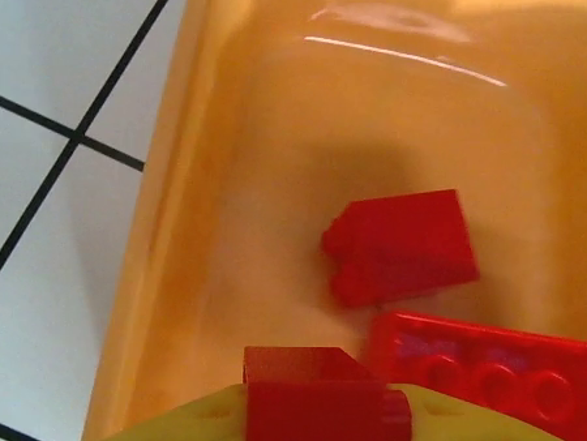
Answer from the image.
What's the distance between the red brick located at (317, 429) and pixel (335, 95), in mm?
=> About 170 millimeters.
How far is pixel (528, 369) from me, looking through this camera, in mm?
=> About 137 millimeters.
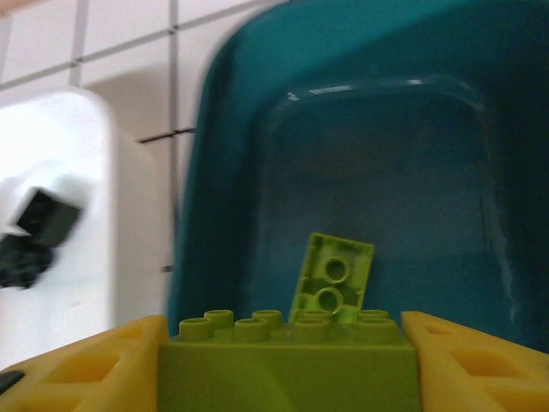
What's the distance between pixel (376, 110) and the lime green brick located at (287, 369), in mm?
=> About 175 millimeters.
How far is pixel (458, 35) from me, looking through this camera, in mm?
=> About 170 millimeters.
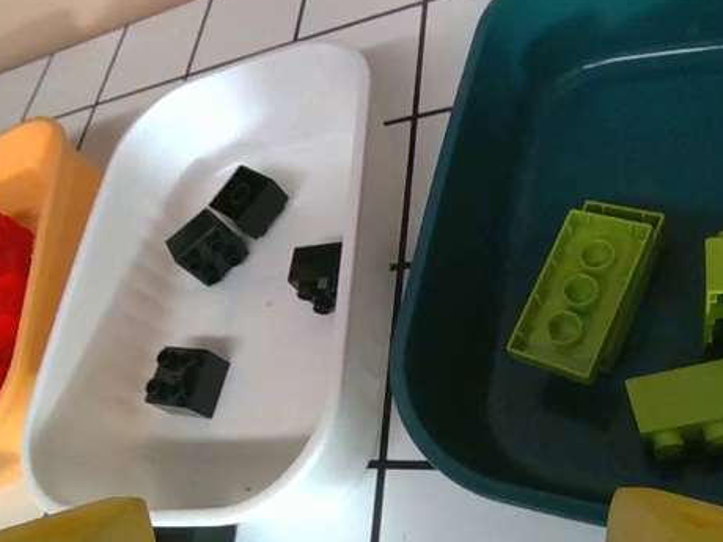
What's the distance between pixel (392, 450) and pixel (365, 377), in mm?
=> About 41 millimeters.
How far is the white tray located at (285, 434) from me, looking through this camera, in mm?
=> About 294 millimeters.
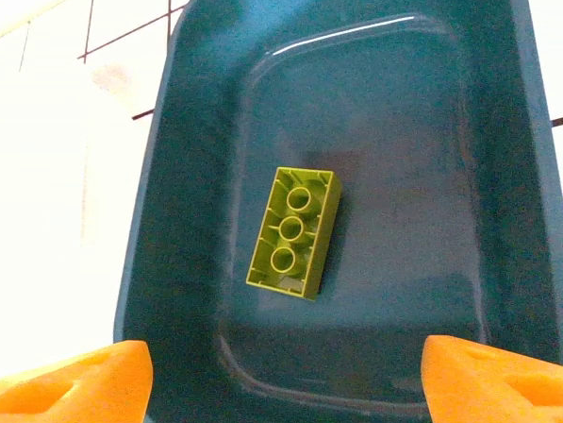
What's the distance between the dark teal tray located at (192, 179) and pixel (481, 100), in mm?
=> About 152 millimeters.
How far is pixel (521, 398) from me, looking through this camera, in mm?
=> About 61 millimeters.
